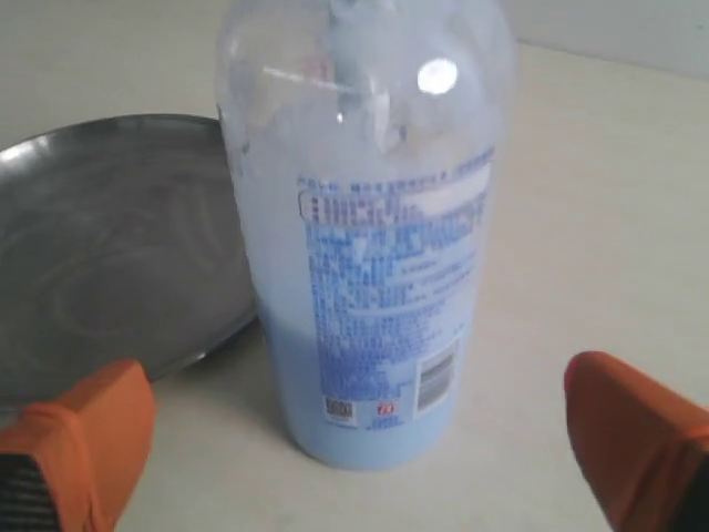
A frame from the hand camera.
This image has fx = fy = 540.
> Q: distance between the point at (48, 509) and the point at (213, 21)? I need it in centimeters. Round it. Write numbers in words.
sixty-five centimetres
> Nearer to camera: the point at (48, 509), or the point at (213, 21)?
the point at (48, 509)
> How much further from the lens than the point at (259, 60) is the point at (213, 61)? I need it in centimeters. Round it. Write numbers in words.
forty-one centimetres
